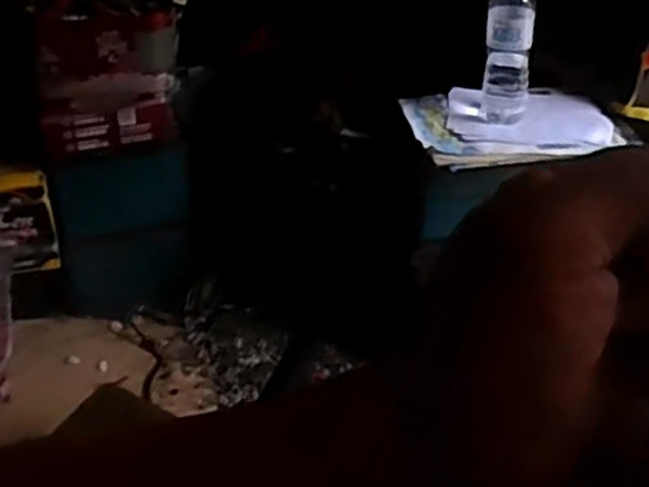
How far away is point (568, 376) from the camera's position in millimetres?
234

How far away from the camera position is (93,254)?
4.552 ft

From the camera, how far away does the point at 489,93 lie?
1175 millimetres

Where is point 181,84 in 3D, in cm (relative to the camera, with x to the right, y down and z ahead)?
(-28.5, -31.6, 152.7)

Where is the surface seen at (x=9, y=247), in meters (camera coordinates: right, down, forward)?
(-0.502, 0.003, 1.238)

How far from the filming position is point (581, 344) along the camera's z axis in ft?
0.762

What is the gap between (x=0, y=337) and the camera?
1.275 metres

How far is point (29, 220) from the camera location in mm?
1295

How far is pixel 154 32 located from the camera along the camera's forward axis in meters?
1.152

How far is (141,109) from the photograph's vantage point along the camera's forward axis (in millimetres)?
1244

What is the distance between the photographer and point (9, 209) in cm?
126.7
